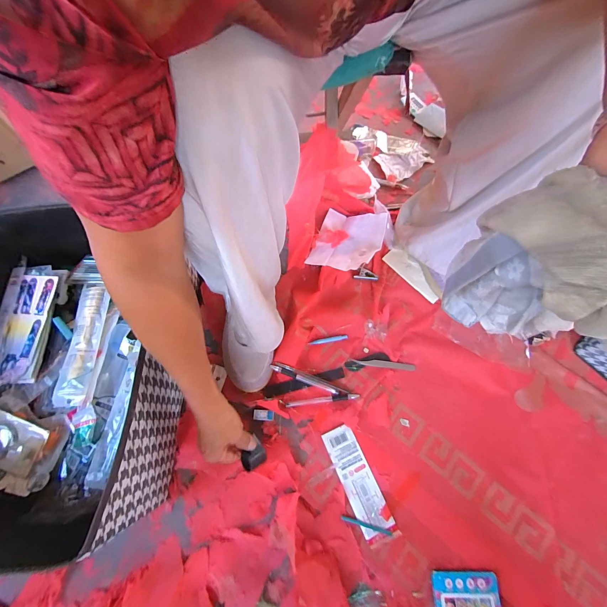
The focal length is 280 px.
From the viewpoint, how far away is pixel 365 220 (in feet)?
1.939

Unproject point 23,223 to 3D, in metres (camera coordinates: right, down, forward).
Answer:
(-0.463, -0.131, 0.464)

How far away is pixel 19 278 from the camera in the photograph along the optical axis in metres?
0.468

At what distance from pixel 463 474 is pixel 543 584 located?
16.2 centimetres

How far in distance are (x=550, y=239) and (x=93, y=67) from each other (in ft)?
0.844

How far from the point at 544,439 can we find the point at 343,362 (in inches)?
13.98

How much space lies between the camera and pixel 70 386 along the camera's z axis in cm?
41.9

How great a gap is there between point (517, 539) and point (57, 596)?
0.664 meters

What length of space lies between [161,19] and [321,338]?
47.6 cm

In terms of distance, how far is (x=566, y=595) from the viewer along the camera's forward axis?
404 millimetres

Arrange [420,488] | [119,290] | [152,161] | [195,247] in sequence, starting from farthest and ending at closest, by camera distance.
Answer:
[420,488], [195,247], [119,290], [152,161]

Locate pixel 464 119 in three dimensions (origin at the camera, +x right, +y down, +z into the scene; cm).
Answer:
(18.4, -21.2, 32.3)

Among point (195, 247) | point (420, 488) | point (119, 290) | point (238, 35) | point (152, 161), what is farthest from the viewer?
point (420, 488)

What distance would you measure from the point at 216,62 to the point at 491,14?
29.4 centimetres

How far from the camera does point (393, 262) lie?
59.8 cm

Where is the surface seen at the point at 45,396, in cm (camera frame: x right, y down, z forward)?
(-39.0, 14.1, 42.5)

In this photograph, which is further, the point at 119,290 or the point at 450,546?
the point at 450,546

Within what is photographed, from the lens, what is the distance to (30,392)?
424 mm

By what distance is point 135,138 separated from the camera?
14.8 cm

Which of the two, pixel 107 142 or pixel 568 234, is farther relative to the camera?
pixel 568 234

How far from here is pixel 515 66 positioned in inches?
10.68

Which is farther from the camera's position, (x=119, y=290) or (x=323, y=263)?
(x=323, y=263)

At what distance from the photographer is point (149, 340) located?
28.0 cm
